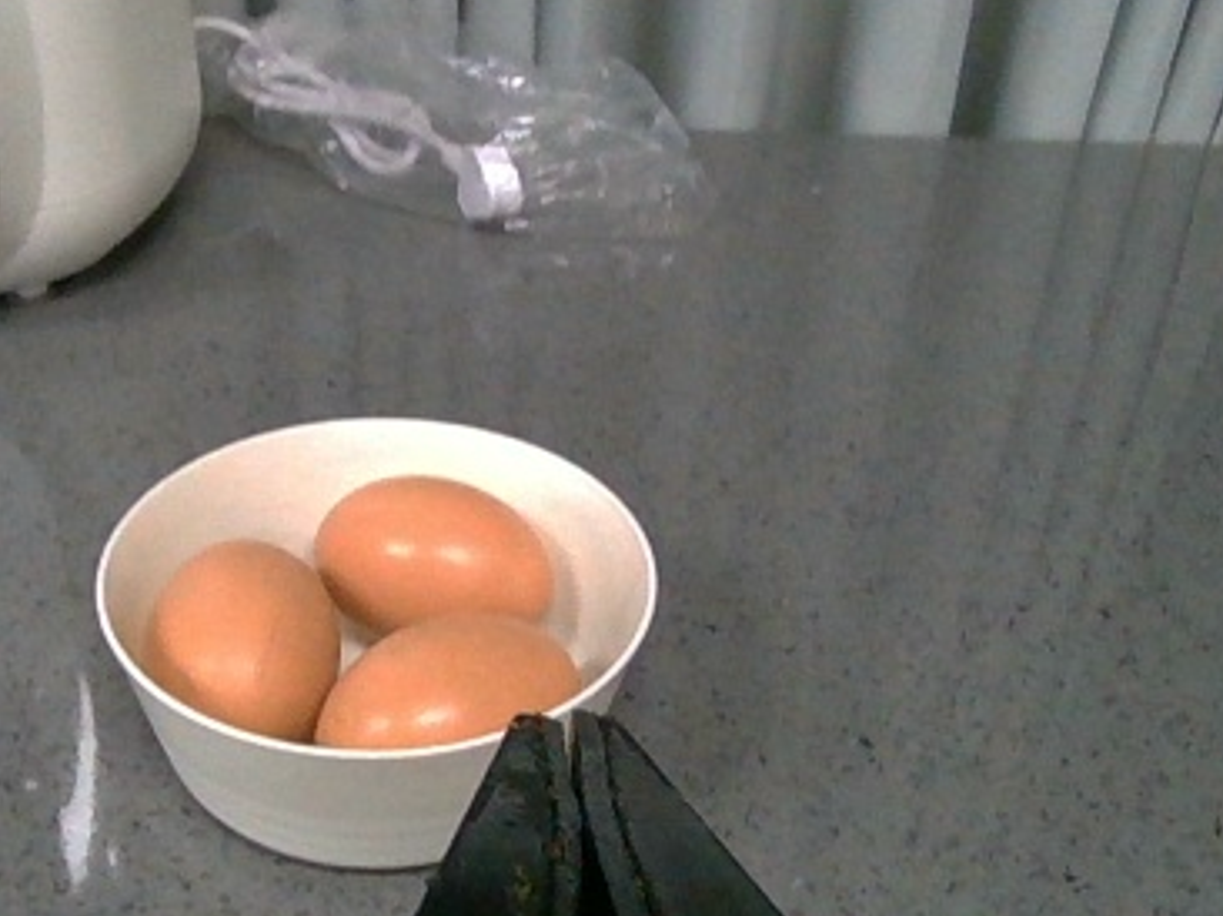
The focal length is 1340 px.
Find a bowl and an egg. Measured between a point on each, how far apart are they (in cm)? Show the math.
Bowl: at (342, 807), depth ≈ 24.8 cm
Egg: at (446, 680), depth ≈ 25.7 cm
Difference in the image plane ≈ 3.0 cm
Depth difference = 25.7 - 24.8 = 0.9 cm
Distance = √(difference in the image plane² + depth difference²) = √(3.0² + 0.9²) = 3.1 cm
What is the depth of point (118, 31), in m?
0.466
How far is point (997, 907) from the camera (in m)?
0.264
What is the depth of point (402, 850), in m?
0.261
